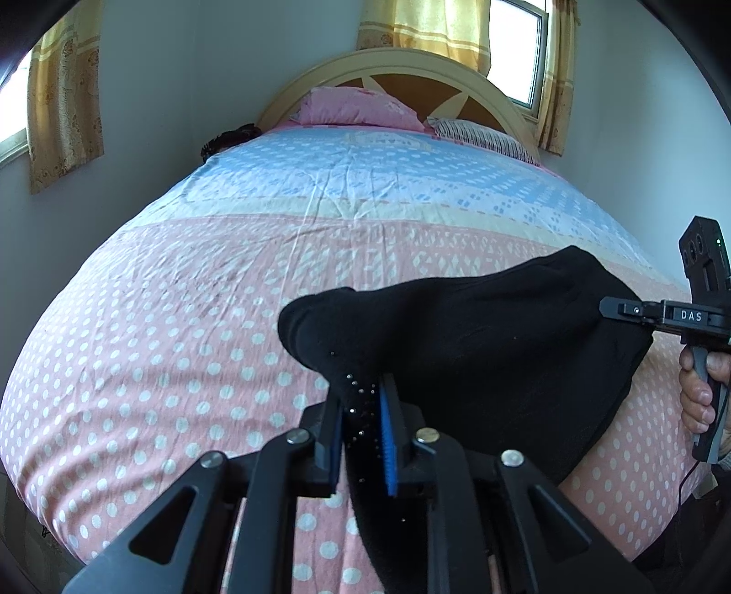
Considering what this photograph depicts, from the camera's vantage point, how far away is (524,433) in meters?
0.115

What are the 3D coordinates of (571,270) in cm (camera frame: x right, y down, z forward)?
(19.9, -3.9, 20.2)

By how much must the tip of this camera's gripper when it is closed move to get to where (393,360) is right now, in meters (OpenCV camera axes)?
(0.019, -0.010, 0.009)

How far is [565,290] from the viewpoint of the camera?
0.193 metres

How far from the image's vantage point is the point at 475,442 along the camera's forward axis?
11.5 centimetres

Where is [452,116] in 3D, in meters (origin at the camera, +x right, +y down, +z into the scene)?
(0.600, -1.219, 1.356)

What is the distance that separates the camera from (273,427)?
0.147 m

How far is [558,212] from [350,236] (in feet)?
1.900

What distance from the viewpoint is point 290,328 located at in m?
0.149

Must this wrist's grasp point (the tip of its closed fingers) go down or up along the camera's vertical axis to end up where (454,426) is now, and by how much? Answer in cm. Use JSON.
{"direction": "down", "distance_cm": 2.0}

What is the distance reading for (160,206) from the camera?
37.3 centimetres

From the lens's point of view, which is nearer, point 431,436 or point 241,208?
point 431,436

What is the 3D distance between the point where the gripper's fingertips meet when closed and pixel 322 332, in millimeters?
32

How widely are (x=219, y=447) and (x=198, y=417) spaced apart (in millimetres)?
24

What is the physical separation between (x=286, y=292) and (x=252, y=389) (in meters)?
0.095

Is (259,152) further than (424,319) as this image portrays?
Yes

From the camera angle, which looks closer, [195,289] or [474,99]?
[195,289]

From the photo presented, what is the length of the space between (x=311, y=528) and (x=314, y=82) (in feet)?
6.160

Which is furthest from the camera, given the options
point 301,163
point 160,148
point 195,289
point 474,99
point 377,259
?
point 474,99

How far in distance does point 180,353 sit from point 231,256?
12.7 centimetres

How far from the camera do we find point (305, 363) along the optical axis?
0.468 feet

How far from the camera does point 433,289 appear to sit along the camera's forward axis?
0.571 feet

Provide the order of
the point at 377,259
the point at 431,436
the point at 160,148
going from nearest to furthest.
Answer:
the point at 431,436, the point at 377,259, the point at 160,148

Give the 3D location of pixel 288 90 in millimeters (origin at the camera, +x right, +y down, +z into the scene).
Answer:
(-413, -1341, 1269)

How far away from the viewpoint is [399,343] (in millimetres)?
145

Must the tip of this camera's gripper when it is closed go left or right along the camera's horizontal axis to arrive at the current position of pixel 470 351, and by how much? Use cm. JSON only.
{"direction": "right", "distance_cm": 6.3}

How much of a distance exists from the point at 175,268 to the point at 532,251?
44.9 centimetres
